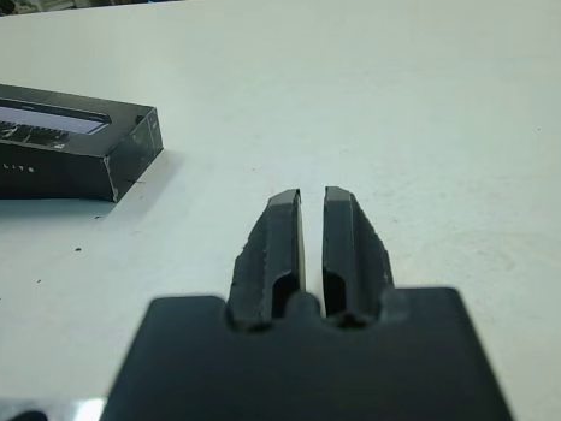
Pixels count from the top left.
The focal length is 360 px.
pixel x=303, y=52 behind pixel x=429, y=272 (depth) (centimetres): 22
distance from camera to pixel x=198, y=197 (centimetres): 17
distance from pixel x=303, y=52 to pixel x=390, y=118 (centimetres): 16
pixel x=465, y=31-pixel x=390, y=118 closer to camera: pixel x=390, y=118
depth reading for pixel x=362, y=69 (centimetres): 29
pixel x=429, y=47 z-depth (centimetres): 31
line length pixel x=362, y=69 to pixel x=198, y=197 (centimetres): 19
